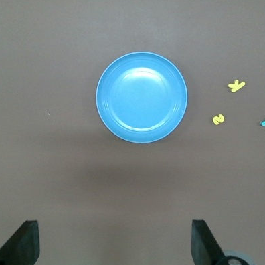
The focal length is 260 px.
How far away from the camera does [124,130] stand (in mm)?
587

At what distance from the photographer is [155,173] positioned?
621 millimetres

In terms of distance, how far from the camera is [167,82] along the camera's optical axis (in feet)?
1.860

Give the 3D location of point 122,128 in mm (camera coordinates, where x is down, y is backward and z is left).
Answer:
(-10, -587, 23)

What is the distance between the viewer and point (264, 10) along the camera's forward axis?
21.45 inches

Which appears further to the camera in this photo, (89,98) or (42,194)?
(42,194)

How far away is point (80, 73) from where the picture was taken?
57.3 cm

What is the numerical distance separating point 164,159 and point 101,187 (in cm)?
16.5

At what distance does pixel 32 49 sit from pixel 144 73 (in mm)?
250

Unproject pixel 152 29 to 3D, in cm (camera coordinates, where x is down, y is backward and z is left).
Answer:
(-22.2, -55.4, -4.4)

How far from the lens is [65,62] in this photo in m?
0.568

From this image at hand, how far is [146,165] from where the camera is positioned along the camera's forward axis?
0.617m

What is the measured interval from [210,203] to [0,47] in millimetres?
605

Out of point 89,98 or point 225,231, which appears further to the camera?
point 225,231

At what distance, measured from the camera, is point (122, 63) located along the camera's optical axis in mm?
556

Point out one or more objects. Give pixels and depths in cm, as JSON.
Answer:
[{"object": "blue plate", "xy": [142, 97], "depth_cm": 57.7}]

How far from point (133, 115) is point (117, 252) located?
1.172 ft
